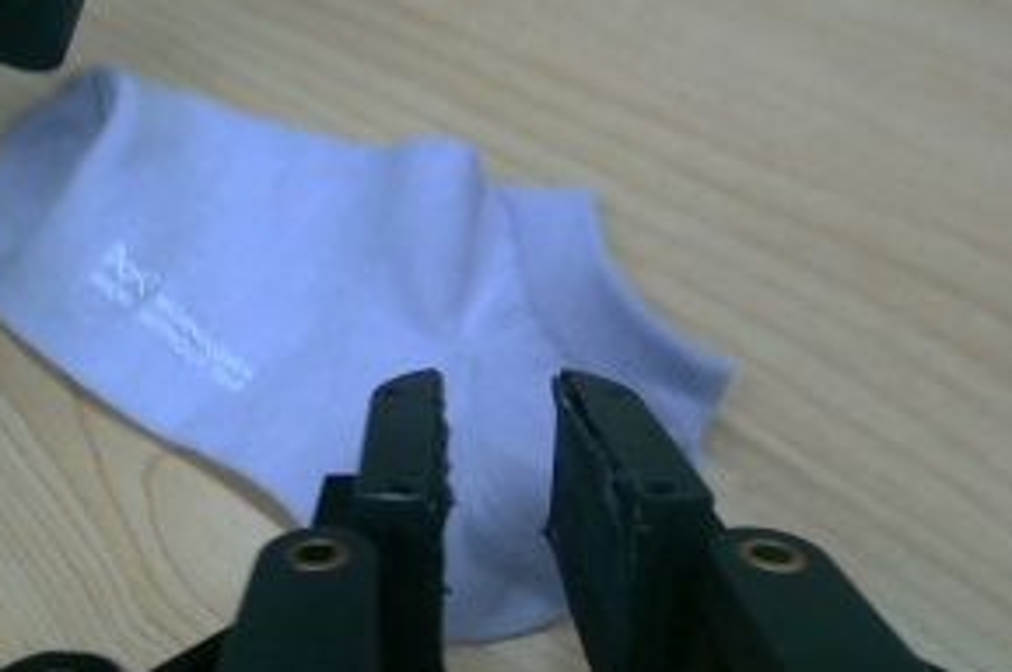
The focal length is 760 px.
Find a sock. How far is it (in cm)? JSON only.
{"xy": [239, 264], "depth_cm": 16.8}
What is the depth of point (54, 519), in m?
0.142
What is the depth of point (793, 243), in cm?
15.4
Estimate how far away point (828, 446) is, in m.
0.131
